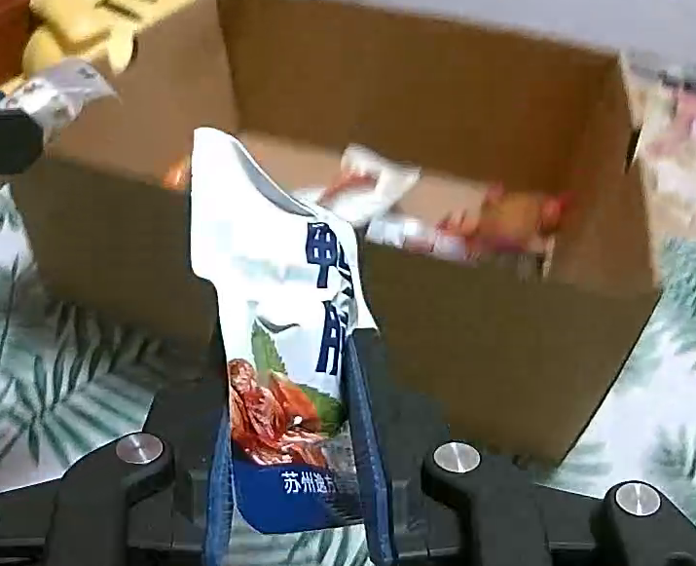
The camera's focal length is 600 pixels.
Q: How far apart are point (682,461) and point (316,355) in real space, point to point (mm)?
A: 262
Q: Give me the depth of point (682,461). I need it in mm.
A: 278
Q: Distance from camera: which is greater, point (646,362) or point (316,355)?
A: point (646,362)
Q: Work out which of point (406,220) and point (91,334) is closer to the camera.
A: point (91,334)
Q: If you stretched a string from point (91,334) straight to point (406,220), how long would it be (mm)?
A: 206
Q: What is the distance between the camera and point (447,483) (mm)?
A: 78
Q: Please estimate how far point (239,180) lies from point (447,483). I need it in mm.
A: 76
